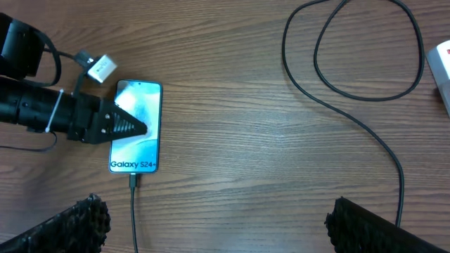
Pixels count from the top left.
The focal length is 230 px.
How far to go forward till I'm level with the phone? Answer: About 260 mm.
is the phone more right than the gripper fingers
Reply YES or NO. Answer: NO
